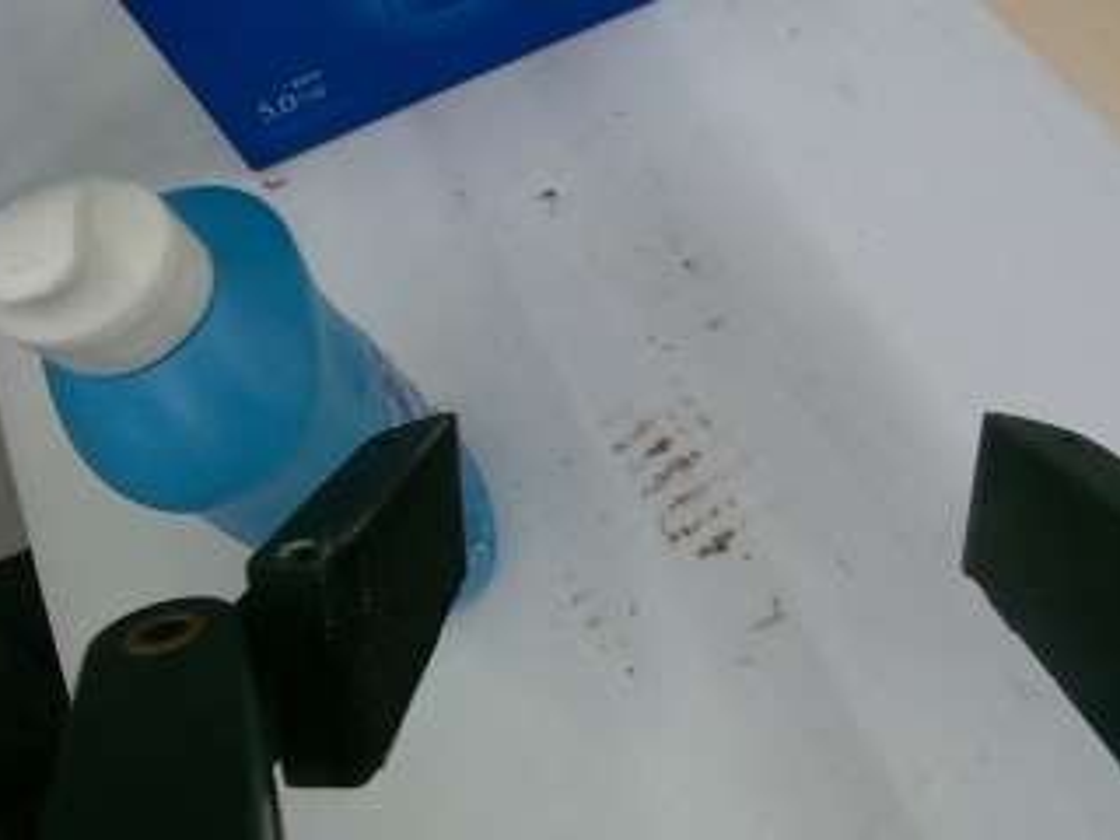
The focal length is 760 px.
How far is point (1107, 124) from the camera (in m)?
0.358
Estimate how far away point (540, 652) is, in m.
0.279
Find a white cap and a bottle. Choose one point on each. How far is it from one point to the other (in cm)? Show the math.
White cap: pixel (92, 271), depth ≈ 11.6 cm
Bottle: pixel (222, 386), depth ≈ 13.7 cm
Gap in the image plane ≈ 1.9 cm
Depth gap = 13.7 - 11.6 = 2.1 cm
Total distance = √(gap in the image plane² + depth gap²) = √(1.9² + 2.1²) = 2.8 cm
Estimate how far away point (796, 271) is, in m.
0.334
